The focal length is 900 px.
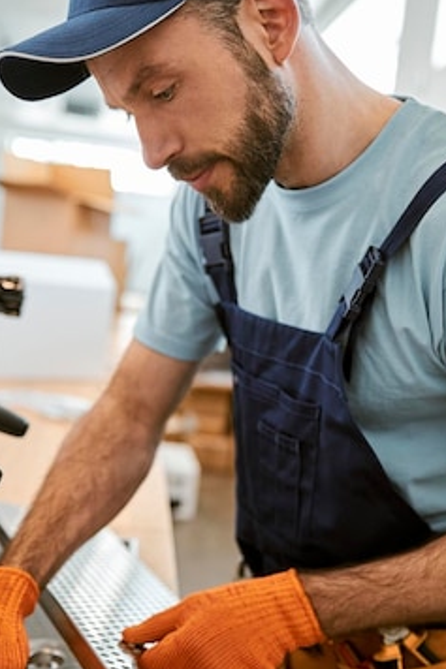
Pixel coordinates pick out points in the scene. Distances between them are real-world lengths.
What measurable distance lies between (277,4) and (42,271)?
226cm

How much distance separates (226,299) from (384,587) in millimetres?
486

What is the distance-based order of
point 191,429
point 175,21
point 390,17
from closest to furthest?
point 175,21, point 191,429, point 390,17

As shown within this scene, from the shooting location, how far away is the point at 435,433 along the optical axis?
1070 millimetres

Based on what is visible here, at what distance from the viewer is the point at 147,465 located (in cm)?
137

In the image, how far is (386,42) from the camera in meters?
6.57

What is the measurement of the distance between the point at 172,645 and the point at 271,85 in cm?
63

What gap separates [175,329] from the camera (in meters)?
1.40

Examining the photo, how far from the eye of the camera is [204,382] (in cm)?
538

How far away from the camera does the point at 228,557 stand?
4.06 m

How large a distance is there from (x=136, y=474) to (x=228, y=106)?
0.58m

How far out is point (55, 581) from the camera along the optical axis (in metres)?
1.18

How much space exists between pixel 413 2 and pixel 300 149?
4886mm

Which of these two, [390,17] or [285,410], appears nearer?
[285,410]

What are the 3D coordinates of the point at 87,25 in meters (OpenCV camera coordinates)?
(-0.14, -0.32, 0.97)

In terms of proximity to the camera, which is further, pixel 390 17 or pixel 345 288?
pixel 390 17

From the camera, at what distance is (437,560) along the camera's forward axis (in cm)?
97

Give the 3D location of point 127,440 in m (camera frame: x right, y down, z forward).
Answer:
(-0.14, 0.16, 1.35)

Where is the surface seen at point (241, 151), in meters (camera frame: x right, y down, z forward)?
(0.02, -0.21, 1.05)

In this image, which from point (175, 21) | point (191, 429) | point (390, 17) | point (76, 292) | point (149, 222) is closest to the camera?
point (175, 21)

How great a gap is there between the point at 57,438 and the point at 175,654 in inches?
58.4

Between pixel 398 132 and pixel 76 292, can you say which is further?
pixel 76 292

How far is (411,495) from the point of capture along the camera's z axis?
1.07m
